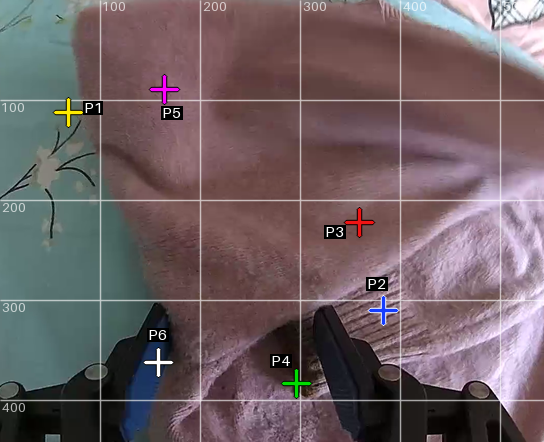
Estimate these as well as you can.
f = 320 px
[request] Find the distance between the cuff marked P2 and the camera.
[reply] 13.6 cm.
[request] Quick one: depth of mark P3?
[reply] 13.3 cm.
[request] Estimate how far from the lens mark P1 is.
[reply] 16.4 cm.
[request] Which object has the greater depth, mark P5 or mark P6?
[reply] Mark P5.
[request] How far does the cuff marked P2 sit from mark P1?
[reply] 21.3 cm.
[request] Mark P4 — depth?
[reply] 12.2 cm.
